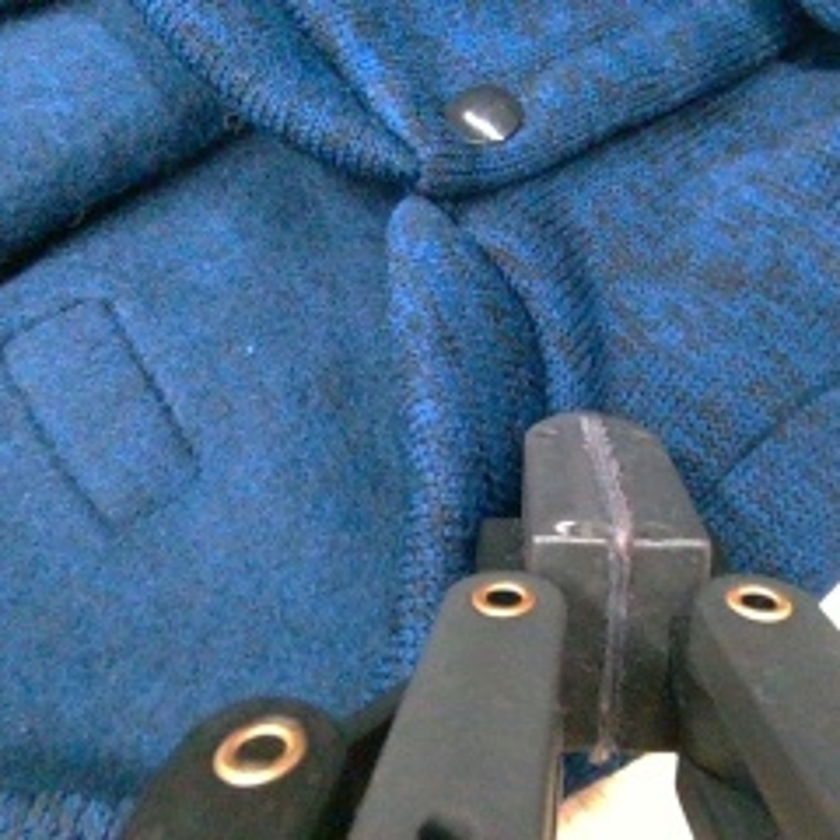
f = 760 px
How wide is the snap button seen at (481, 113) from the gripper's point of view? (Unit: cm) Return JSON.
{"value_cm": 1.2}
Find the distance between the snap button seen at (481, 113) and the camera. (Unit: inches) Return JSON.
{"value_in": 5.0}
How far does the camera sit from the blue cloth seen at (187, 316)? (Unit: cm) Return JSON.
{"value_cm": 12.9}
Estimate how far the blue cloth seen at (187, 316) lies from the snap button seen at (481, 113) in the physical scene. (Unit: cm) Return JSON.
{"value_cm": 6.0}
